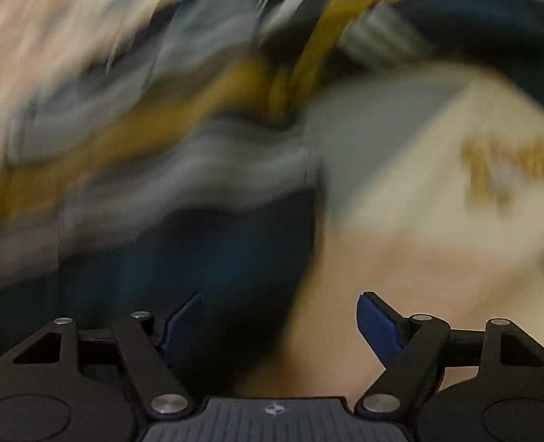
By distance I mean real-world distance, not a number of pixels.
Distance (the point at <151, 83>, the point at <452, 251>) = 0.313 m
the point at <154, 287> observed depth = 0.242 m
the point at <218, 207> depth beyond the point at <452, 251> = 0.056 m
the point at <321, 321> depth estimate = 0.205 m
the point at <251, 382> depth value = 0.208 m
dist the point at <218, 207> to the point at <304, 237> = 0.065 m
